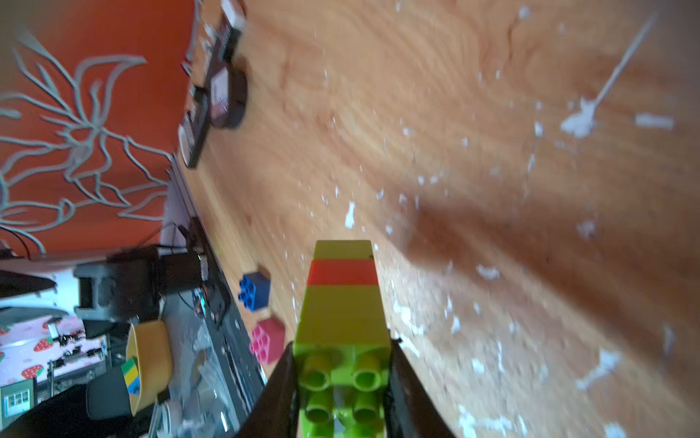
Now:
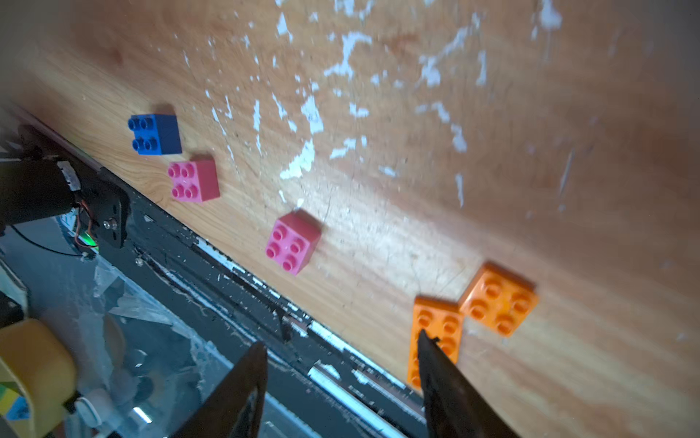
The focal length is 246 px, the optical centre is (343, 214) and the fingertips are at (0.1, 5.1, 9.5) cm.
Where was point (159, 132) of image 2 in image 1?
[255, 296]
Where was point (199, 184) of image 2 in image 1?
[268, 352]
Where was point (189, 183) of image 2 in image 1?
[261, 349]
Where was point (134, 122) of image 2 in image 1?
[243, 281]
